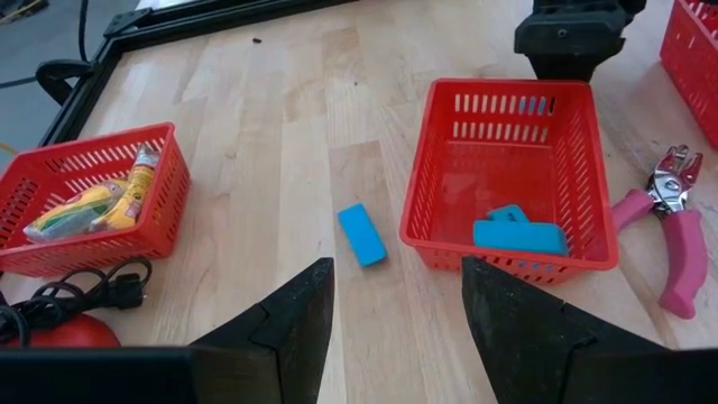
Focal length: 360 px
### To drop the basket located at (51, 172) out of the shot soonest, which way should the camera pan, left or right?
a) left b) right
b

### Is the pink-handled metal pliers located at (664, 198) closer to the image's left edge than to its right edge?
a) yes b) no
b

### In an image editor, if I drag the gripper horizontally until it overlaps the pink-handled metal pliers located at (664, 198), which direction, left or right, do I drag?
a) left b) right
b

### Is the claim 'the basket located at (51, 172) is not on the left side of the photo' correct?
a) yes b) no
b

